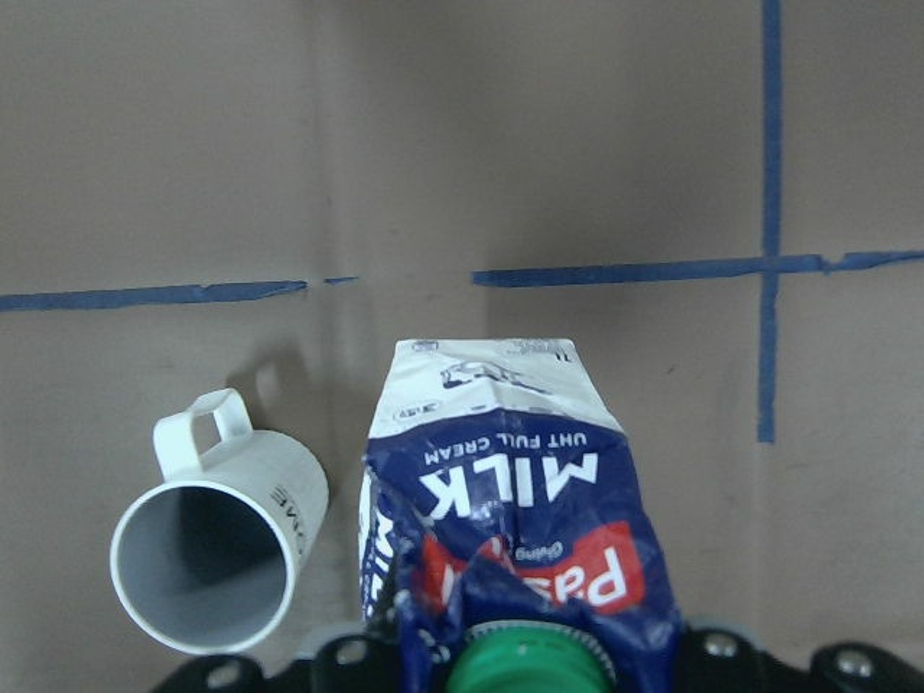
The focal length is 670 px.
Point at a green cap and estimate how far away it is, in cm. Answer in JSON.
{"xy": [517, 657], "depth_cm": 11.2}
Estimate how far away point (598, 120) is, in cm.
35.4
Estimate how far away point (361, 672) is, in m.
0.11
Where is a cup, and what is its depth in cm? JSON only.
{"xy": [210, 549], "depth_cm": 36.7}
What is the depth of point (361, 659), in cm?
11.3
